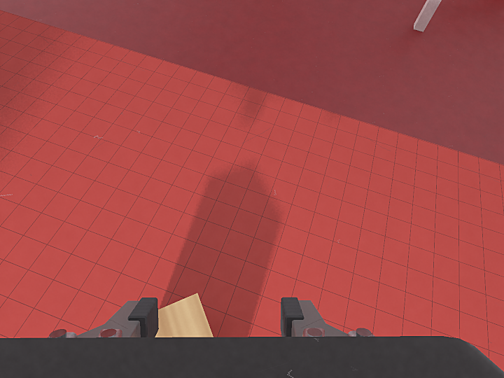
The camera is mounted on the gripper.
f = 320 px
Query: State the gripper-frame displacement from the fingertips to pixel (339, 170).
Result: right: 8.5 centimeters; up: 4.5 centimeters; forward: 13.7 centimeters
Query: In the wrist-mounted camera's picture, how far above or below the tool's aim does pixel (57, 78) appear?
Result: up: 12.4 centimeters
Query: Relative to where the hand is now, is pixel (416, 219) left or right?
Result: right
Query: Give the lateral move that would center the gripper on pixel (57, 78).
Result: left: 15.6 centimeters
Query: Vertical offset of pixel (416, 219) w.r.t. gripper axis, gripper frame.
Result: up: 1.0 centimeters
